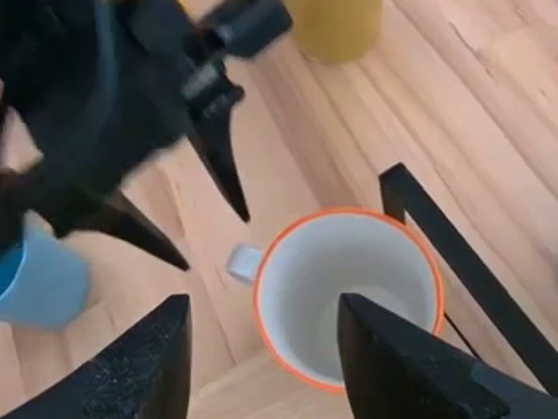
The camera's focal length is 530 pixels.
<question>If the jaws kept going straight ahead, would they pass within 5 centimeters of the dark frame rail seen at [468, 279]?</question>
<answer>Nope</answer>
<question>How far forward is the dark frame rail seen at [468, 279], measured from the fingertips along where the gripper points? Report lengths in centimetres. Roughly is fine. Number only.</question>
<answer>8</answer>
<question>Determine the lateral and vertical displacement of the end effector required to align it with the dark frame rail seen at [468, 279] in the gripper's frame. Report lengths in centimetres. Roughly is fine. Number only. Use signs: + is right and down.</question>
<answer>8, 3</answer>
